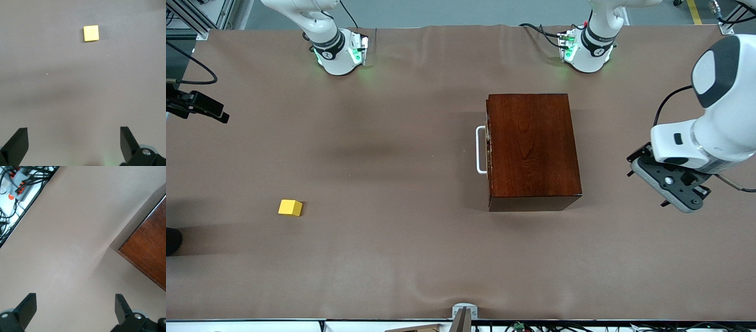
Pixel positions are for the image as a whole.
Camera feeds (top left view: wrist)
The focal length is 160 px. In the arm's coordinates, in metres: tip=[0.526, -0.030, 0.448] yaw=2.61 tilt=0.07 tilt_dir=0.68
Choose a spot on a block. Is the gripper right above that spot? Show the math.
Block: at (91, 33)
Going straight down, the gripper lands at: (83, 67)
Offset right in the picture ≈ 0.028 m
Offset up in the picture ≈ 0.124 m
Picture right, in the arm's axes = (cos(yaw), sin(yaw)) = (cos(2.61), sin(2.61)) = (-0.862, 0.507)
Picture up, in the arm's axes = (-sin(yaw), cos(yaw)) = (-0.507, -0.862)
Move = offset right · picture right + offset up · picture up = 0.028 · (-0.862, 0.507) + 0.124 · (-0.507, -0.862) = (-0.087, -0.093) m
Target = tip + move = (0.526, -0.030) + (-0.087, -0.093) = (0.439, -0.123) m
Distance to move = √((-0.087)² + (-0.093)²) = 0.127 m
Lined up (within 0.02 m)? 0.127 ≥ 0.02, so no
